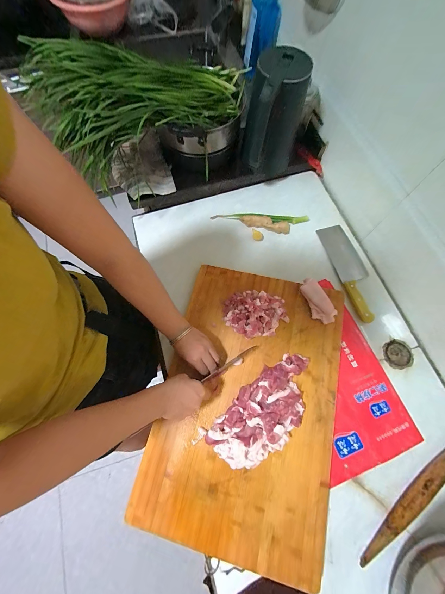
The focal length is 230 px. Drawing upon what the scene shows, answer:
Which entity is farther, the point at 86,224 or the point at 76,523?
the point at 76,523

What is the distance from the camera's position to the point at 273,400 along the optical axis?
462 mm

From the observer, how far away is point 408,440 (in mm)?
483

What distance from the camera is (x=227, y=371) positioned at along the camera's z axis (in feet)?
1.711

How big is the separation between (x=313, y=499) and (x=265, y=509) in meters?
0.093

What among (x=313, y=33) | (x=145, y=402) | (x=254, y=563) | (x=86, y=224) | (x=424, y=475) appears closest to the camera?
(x=86, y=224)

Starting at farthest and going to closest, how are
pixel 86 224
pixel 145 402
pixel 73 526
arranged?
pixel 73 526 → pixel 145 402 → pixel 86 224

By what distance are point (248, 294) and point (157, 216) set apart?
15.54 inches

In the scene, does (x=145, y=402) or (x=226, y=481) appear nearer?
(x=145, y=402)

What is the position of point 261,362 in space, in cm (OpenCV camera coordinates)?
(8.8, 14.9, 52.0)

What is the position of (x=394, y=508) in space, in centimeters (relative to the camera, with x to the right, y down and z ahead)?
(33.3, 40.9, 44.0)

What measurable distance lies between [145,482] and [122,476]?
2.665 feet

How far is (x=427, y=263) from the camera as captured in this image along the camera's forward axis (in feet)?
1.744

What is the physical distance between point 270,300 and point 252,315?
58 millimetres

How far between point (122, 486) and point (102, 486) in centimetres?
9.1

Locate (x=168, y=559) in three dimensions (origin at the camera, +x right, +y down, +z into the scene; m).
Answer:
(-0.239, 1.169, 1.013)

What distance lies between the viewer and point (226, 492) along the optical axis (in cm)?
44.5

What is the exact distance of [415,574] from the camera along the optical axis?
0.385m

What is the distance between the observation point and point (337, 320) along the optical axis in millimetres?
530

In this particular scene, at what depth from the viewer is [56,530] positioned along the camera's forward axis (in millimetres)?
956

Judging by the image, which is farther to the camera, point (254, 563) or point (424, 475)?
point (424, 475)

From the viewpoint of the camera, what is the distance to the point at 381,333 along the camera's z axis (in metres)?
0.561

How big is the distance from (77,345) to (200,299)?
0.290 m
